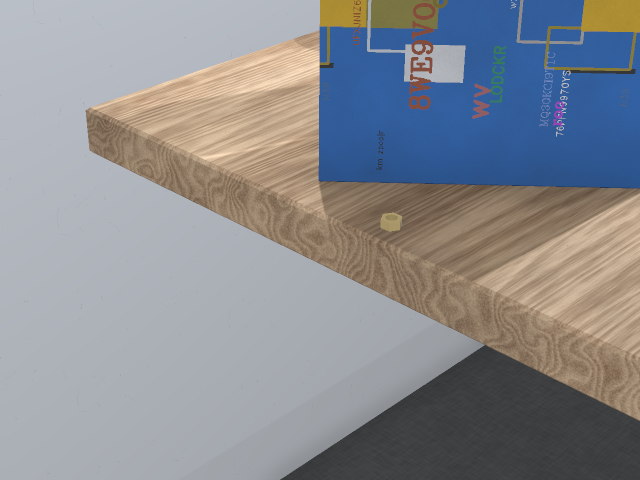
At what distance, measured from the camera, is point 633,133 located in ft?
2.004

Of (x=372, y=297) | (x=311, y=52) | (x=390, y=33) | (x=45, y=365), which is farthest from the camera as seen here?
(x=372, y=297)

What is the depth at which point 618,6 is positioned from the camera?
579 mm

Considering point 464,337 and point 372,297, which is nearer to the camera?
point 372,297

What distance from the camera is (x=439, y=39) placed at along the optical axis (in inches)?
23.25

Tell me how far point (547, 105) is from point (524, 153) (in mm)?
28

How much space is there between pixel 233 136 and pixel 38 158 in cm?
39.8

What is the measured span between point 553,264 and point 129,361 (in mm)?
715

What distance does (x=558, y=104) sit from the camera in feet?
1.984

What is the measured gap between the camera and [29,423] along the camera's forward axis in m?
1.128

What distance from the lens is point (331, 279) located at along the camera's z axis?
1.397 metres

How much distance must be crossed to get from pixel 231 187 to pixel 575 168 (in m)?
0.181

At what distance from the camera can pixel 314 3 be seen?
3.982 ft

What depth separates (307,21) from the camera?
1215 millimetres

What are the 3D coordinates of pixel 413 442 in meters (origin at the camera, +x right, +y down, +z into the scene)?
(0.119, 0.257, 1.526)

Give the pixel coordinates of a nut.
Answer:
[391,222]

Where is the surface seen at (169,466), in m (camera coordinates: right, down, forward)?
(-0.163, 0.245, 1.299)
